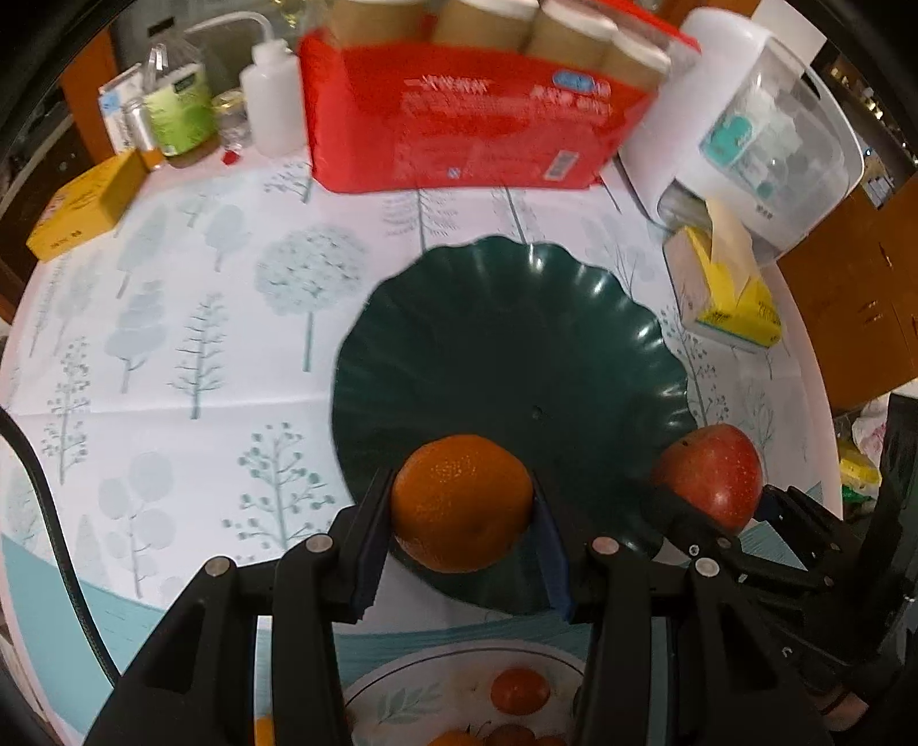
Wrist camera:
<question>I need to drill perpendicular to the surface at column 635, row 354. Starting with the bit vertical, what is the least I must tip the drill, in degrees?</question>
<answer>25</answer>
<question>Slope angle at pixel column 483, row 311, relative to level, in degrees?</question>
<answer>10</answer>
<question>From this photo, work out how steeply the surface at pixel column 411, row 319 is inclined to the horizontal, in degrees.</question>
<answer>28</answer>
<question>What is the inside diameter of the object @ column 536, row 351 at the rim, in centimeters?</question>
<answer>22.2</answer>
